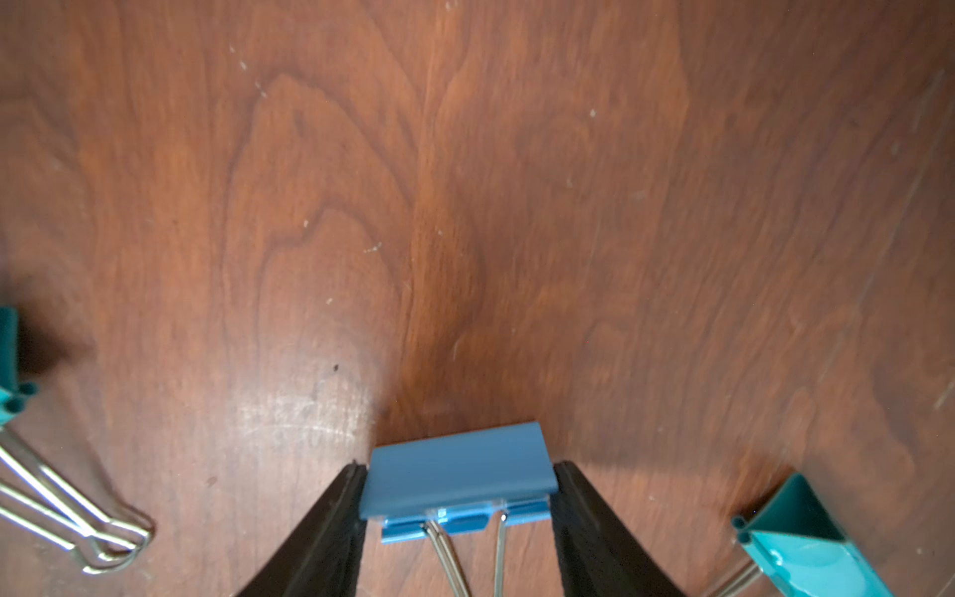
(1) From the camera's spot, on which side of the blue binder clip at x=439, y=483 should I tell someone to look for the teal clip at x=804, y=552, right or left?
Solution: right
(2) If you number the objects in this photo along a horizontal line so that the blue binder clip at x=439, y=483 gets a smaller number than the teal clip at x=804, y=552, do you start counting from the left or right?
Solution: left
